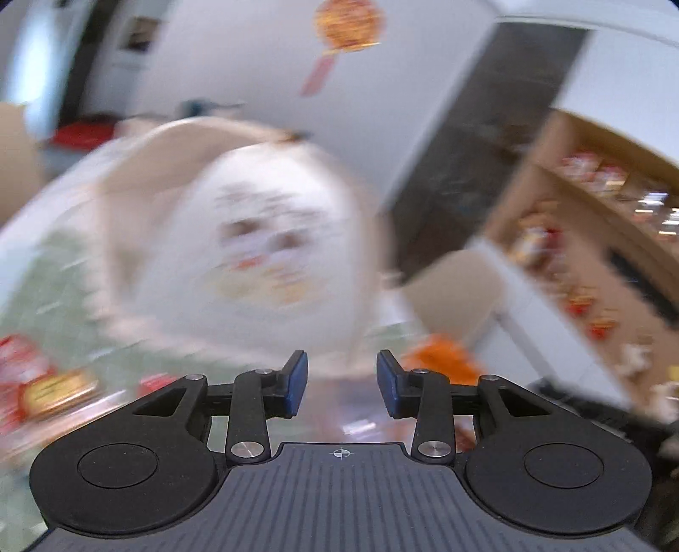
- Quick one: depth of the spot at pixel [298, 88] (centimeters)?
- 156.9 centimeters.
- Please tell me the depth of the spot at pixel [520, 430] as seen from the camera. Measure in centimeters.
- It's about 6.1 centimeters away.
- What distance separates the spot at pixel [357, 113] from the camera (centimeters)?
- Estimated at 175.1 centimeters.
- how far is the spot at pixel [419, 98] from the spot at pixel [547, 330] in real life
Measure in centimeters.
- 158.8 centimeters
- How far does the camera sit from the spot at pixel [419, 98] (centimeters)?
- The depth is 176.3 centimeters.
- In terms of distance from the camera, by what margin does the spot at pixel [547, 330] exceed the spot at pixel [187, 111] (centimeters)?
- About 30.3 centimeters further away.
